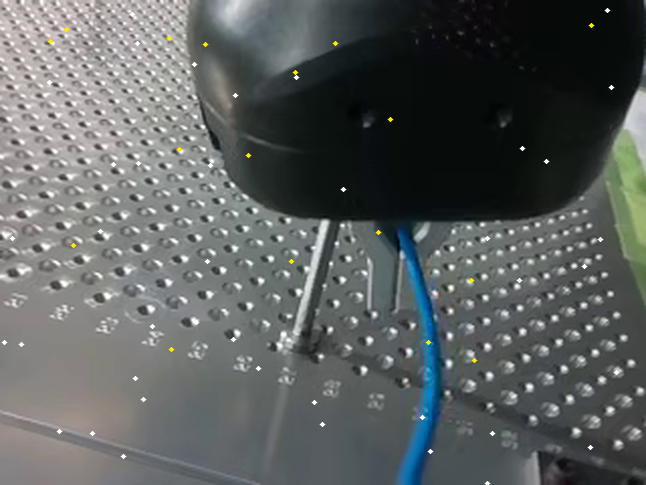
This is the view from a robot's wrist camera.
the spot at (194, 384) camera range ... 25.1 cm
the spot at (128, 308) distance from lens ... 27.9 cm
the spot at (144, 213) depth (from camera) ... 34.1 cm
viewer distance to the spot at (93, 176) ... 35.8 cm
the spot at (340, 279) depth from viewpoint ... 32.8 cm
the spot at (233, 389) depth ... 25.3 cm
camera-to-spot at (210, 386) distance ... 25.2 cm
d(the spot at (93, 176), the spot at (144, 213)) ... 4.3 cm
